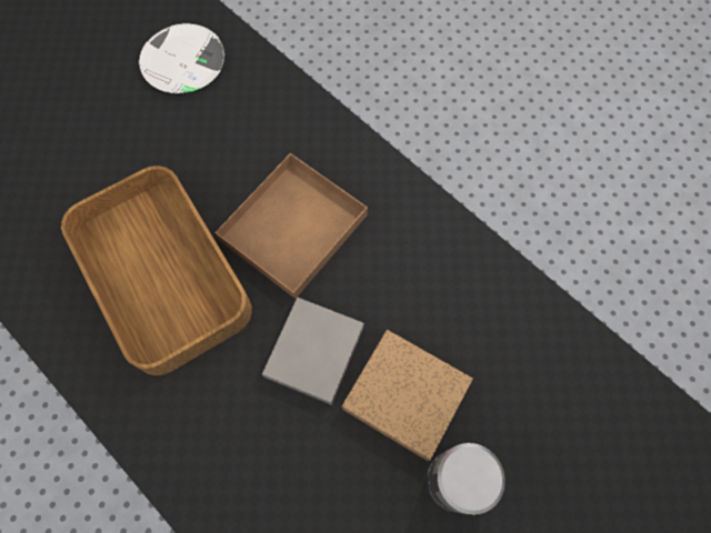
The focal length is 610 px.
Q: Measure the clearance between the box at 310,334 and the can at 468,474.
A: 147 mm
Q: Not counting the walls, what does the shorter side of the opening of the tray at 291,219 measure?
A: 142 mm
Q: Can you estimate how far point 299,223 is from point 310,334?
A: 174 mm
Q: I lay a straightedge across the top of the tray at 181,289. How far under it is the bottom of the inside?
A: 44 mm
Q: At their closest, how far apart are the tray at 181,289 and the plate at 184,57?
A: 153 mm
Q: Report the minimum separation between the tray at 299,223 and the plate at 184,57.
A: 193 mm
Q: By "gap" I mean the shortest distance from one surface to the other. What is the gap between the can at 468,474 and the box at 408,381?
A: 5 mm
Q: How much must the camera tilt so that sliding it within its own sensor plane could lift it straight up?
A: 69 deg
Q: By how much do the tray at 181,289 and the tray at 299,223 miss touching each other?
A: 6 mm
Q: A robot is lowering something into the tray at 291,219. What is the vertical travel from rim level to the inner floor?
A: 25 mm
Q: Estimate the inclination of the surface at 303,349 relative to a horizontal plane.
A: 0 deg
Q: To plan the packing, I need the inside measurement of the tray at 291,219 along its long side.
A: 161 mm
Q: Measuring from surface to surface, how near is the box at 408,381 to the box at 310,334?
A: 15 mm
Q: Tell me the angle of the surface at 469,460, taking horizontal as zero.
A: 0 deg
